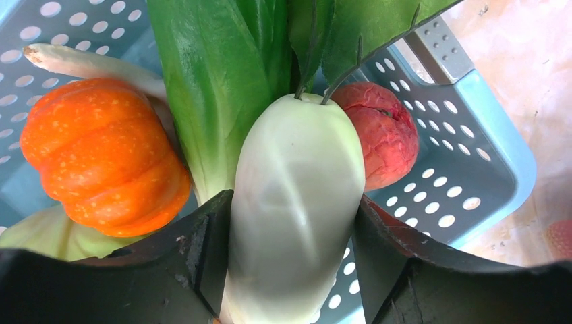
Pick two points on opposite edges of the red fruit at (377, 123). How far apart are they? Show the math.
True size ≈ 5.5 cm
Endpoints: (362, 82), (398, 179)
Apparent size = √((398 − 362)² + (179 − 82)²) = 103 px
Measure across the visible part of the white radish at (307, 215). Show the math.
True size ≈ 4.9 cm
Endpoints: (232, 203), (352, 222)
Apparent size = √((352 − 232)² + (222 − 203)²) = 121 px
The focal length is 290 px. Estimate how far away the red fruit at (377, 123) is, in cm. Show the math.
Depth = focal length × true size ÷ apparent size = 290 × 5.5 ÷ 103 = 15.5 cm
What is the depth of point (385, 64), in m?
0.163
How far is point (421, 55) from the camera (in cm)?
12.1
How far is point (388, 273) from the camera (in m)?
0.093
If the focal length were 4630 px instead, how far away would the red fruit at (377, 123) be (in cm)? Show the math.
Depth = focal length × true size ÷ apparent size = 4630 × 5.5 ÷ 103 = 247.2 cm
